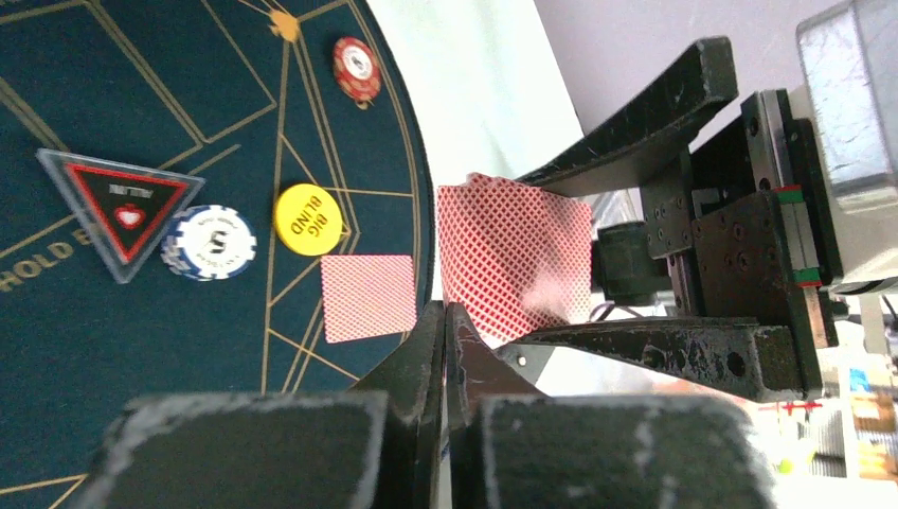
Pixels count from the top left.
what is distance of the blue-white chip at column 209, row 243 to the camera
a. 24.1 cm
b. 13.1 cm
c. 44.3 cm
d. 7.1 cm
a
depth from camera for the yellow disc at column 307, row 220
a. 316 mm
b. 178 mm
a
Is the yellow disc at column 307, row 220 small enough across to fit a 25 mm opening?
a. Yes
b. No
b
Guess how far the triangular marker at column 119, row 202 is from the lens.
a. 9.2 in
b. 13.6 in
a
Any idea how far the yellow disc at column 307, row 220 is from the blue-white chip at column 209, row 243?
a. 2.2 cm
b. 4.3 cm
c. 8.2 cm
c
